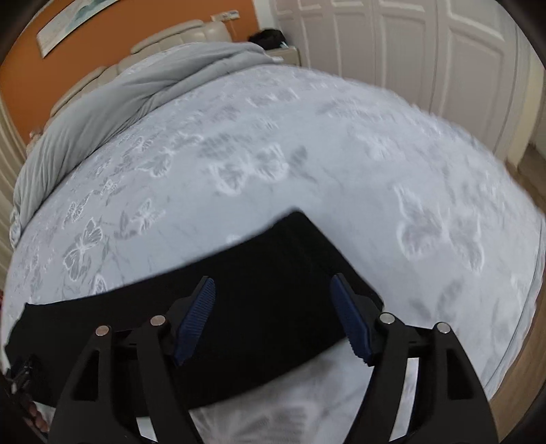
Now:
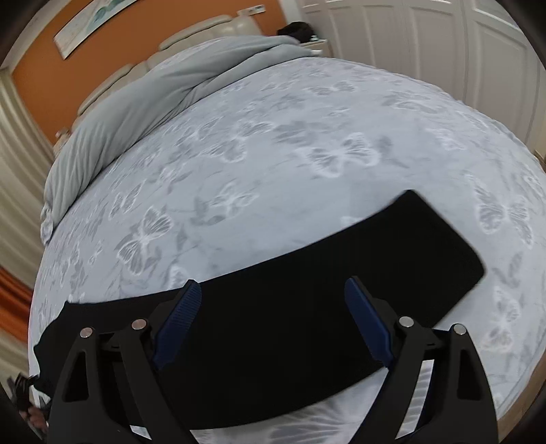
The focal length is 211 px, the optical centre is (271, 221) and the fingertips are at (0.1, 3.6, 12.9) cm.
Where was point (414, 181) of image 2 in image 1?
[321, 197]
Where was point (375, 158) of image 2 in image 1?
[283, 172]
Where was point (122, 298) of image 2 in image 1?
[62, 301]
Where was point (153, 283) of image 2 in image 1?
[83, 289]
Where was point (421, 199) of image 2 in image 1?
[309, 219]
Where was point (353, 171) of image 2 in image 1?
[254, 188]
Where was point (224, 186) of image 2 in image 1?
[144, 201]
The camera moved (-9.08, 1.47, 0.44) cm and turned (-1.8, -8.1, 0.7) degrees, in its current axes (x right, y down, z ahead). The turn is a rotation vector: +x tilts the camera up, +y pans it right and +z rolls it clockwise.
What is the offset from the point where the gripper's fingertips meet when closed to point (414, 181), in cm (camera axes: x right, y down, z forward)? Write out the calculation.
Match in image 1: (321, 197)
Lens distortion: too large to triangulate
Depth by eye ≈ 21.4 cm
Right of the camera ≈ 17.8 cm
Down from the camera ≈ -5.1 cm
Offset = (right, down, depth) - fingertips = (17.8, -5.1, 21.4) - (0.1, 3.6, 12.9) = (17.7, -8.7, 8.5) cm
Is that point where the fingertips would close? no
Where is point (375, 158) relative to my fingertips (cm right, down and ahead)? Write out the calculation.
Match in image 1: (283, 172)
Lens distortion: too large to triangulate
Depth by eye ≈ 25.6 cm
Right of the camera ≈ 14.3 cm
Down from the camera ≈ -8.8 cm
Offset = (right, down, depth) - fingertips = (14.3, -8.8, 25.6) - (0.1, 3.6, 12.9) = (14.2, -12.4, 12.7) cm
Is that point where the fingertips would close? no
